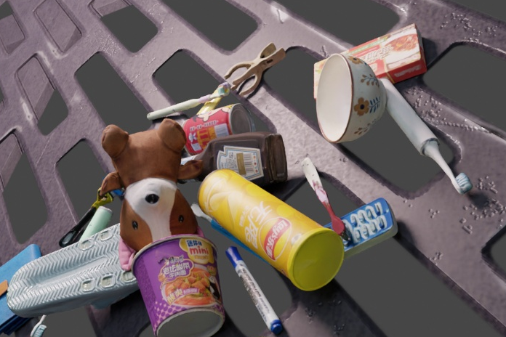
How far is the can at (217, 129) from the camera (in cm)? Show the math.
Edges: (185, 145), (252, 118)
Real size parallel to the image plane: about 10.6 cm
Apparent size = sqrt((252 - 185)^2 + (145 - 118)^2) = 72 px
Focal length: about 670 px
Depth = focal length * real size / apparent size = 670 * 10.6 / 72 = 98.6 cm
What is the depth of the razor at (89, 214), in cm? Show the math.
Edges: (60, 247), (121, 185)
Real size parallel to the image plane: about 14.1 cm
Apparent size = sqrt((121 - 60)^2 + (247 - 185)^2) = 87 px
Depth = focal length * real size / apparent size = 670 * 14.1 / 87 = 108.6 cm
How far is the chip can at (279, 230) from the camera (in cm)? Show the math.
Edges: (209, 173), (336, 275)
Real size parallel to the image plane: about 19.2 cm
Apparent size = sqrt((336 - 209)^2 + (275 - 173)^2) = 163 px
Depth = focal length * real size / apparent size = 670 * 19.2 / 163 = 78.9 cm
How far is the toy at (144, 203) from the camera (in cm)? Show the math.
Edges: (107, 125), (129, 270)
Real size parallel to the image plane: about 19.4 cm
Apparent size = sqrt((129 - 107)^2 + (270 - 125)^2) = 147 px
Depth = focal length * real size / apparent size = 670 * 19.4 / 147 = 88.4 cm
